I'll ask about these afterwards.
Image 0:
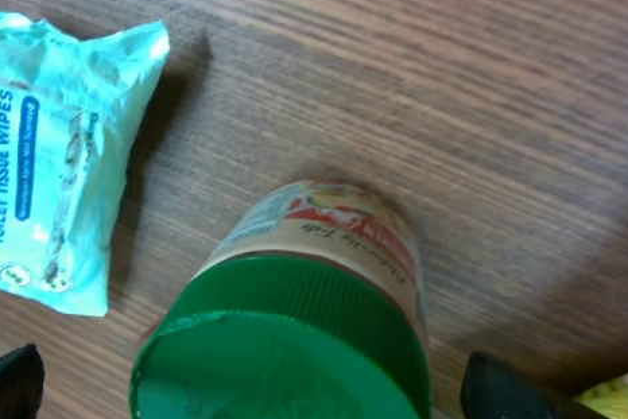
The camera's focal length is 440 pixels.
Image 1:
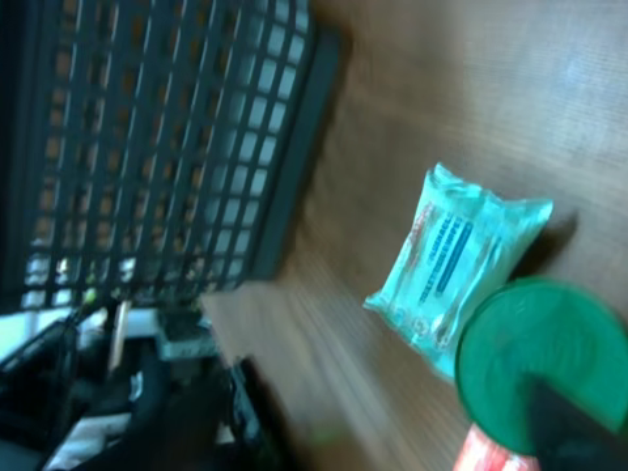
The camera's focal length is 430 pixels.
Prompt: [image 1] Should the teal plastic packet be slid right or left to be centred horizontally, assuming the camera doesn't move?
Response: Left.

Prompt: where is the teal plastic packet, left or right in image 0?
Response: Left.

